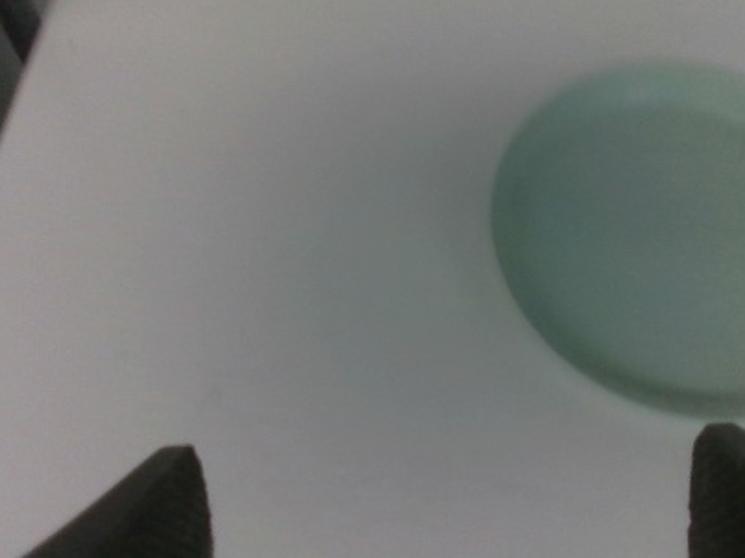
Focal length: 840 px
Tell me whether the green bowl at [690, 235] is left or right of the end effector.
right
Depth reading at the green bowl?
398 mm
